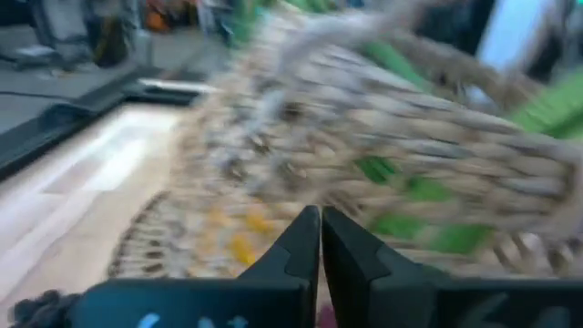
<question>What's the z-distance of the surface at <71, 140> from the camera? Give it in centimeters. Reply in plain English.</question>
<answer>The image puts the surface at <71, 140> at a depth of 51.7 cm.</answer>
<question>What's the z-distance of the surface at <356, 288> from the camera? Give it in centimeters. Reply in plain English.</question>
<answer>The image puts the surface at <356, 288> at a depth of 6.5 cm.</answer>
<question>What's the z-distance of the surface at <352, 302> from the camera? Give it in centimeters. Reply in plain English.</question>
<answer>The image puts the surface at <352, 302> at a depth of 6.9 cm.</answer>
<question>What's the z-distance of the surface at <556, 300> from the camera? Give it in centimeters. Reply in plain English.</question>
<answer>The image puts the surface at <556, 300> at a depth of 3.5 cm.</answer>
